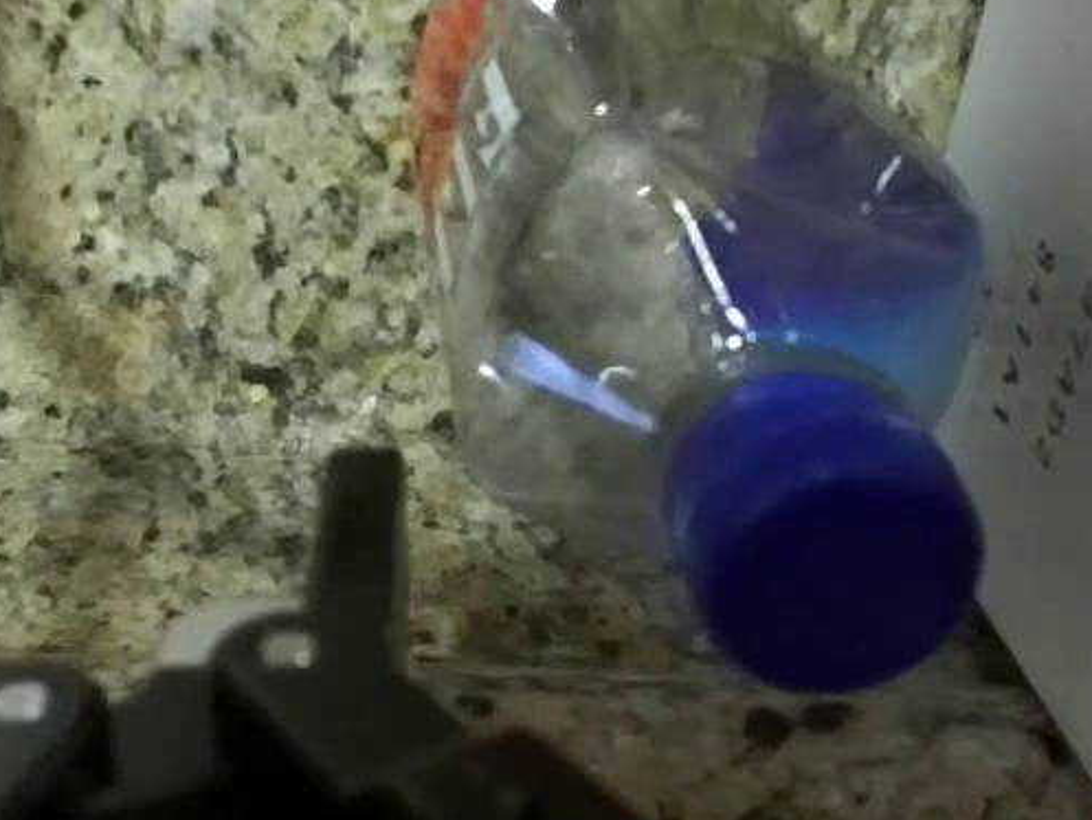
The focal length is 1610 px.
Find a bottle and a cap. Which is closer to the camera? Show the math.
Bottle: pixel (708, 251), depth ~ 18.8 cm
Cap: pixel (825, 530), depth ~ 16.1 cm
Depths: 16.1 < 18.8
Closer to the camera: cap
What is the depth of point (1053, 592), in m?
0.27
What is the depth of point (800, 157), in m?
0.20
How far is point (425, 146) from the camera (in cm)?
27.8
